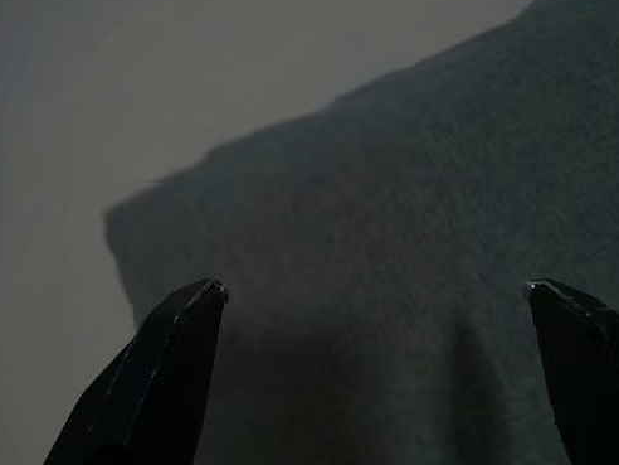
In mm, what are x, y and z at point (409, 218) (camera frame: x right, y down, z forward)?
(31, -4, 158)

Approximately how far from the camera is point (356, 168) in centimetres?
16.9

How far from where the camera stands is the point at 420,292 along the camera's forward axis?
0.15 meters

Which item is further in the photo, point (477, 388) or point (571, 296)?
point (477, 388)

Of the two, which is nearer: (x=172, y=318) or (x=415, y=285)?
(x=172, y=318)

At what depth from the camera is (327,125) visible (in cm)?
18.4

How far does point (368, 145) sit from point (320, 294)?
5.3 centimetres

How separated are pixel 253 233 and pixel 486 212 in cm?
7.4

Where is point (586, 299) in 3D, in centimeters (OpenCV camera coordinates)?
(5.2, 1.3, 9.3)

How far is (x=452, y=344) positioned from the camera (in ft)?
0.47

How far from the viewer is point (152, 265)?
183 millimetres

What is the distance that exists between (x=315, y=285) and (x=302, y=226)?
0.79 inches

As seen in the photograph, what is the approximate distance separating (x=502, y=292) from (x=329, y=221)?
57 mm

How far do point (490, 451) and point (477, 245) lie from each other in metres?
0.06

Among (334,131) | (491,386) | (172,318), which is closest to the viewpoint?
(172,318)

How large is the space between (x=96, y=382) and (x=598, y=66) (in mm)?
175

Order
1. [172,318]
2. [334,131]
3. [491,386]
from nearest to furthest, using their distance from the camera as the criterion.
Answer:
[172,318] < [491,386] < [334,131]

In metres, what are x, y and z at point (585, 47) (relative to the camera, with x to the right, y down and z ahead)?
(0.095, -0.064, 0.171)

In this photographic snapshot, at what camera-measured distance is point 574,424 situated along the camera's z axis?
8.6cm

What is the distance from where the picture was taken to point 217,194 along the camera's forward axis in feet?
0.59

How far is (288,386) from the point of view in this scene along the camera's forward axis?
0.497ft

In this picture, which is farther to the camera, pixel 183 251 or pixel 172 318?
pixel 183 251

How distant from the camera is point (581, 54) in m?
0.17
